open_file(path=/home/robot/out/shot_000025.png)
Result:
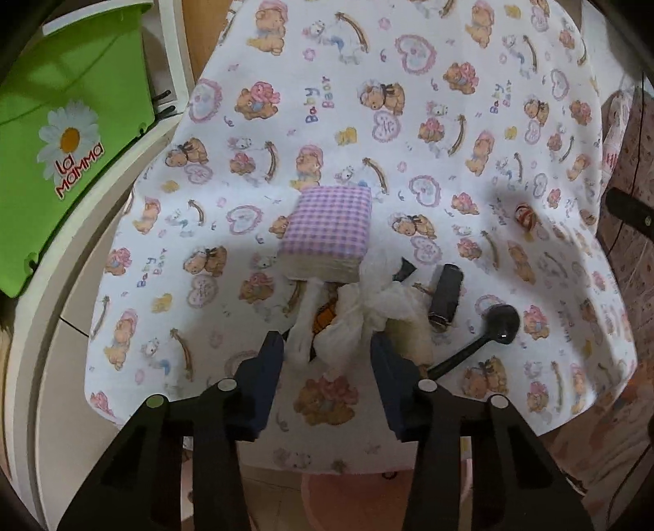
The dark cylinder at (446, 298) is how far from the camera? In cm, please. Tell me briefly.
Roughly 14.8 cm from the viewpoint.
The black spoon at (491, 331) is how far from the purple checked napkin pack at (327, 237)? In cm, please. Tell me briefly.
12.8 cm or so.
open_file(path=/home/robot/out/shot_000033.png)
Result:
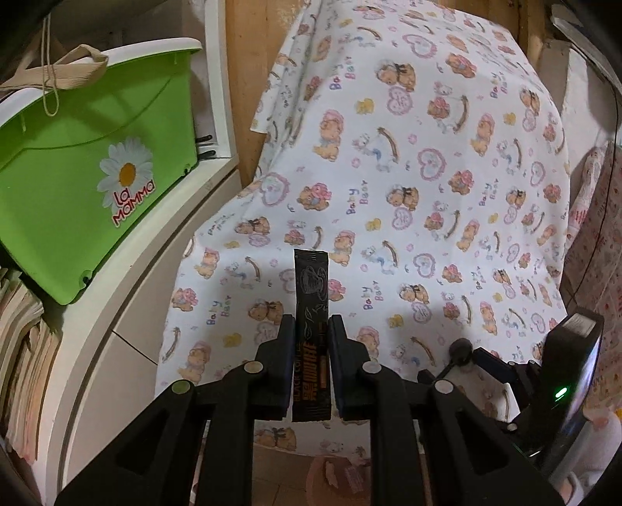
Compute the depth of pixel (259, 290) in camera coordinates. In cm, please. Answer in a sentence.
Pixel (259, 290) sits about 26.2 cm away.
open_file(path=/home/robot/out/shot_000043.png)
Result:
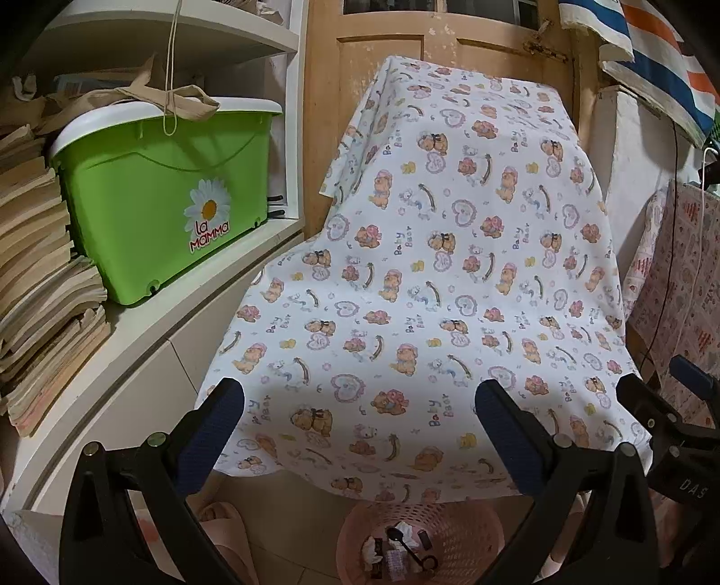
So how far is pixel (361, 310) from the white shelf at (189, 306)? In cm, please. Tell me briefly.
Close to 25.0 cm.
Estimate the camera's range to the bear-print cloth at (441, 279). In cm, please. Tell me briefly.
Looks like 37.0 cm.
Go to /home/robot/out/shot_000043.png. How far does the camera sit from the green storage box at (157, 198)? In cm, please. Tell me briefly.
28.4 cm or so.
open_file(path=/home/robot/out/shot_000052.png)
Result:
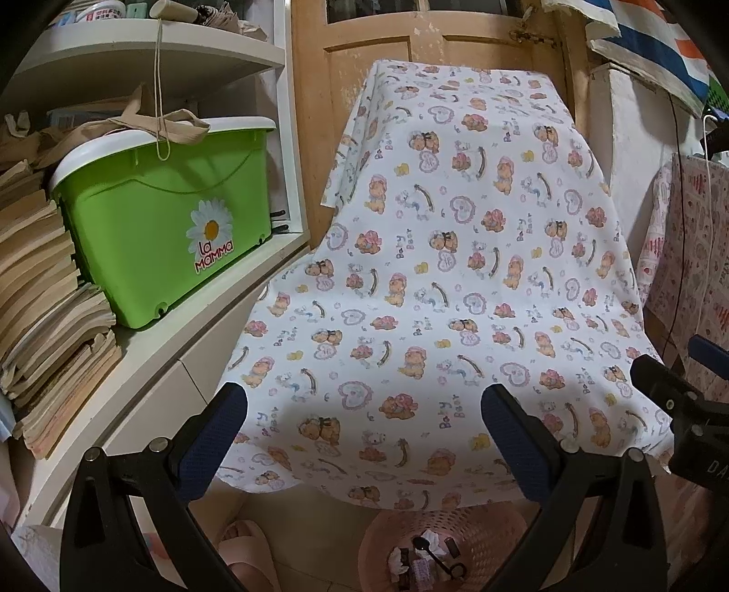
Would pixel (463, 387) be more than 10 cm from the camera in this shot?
Yes
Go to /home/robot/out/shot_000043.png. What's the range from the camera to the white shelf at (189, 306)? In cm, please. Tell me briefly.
Roughly 34.8 cm from the viewpoint.
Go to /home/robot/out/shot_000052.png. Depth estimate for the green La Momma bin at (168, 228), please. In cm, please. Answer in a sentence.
The depth is 32.3 cm.
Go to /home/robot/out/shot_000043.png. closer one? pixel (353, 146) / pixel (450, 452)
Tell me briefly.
Should be pixel (450, 452).
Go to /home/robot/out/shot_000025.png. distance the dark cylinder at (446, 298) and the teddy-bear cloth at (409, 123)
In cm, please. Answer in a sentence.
It comes to 14.6 cm.
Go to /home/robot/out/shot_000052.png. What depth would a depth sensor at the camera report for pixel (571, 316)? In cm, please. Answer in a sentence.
It's roughly 33.1 cm from the lens.
